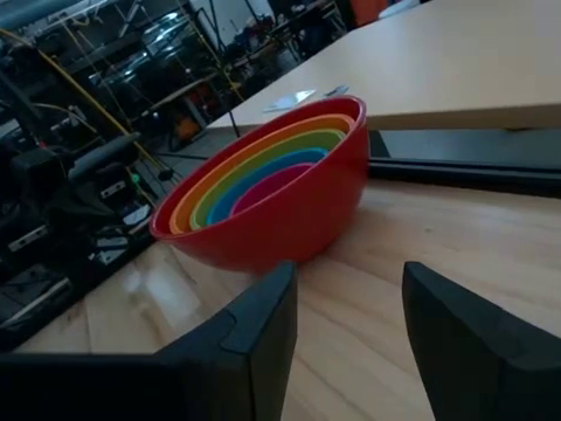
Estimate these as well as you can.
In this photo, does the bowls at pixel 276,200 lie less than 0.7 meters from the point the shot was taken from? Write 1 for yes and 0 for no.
1
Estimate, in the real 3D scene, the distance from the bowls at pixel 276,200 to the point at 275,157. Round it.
0.20 meters
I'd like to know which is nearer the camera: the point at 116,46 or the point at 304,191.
the point at 304,191
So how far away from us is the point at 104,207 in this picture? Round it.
0.57 meters
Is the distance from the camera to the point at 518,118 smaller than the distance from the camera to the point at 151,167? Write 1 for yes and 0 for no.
1
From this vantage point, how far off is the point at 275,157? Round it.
0.50 meters
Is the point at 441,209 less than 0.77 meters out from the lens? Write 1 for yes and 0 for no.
1
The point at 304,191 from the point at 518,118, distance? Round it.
0.24 meters
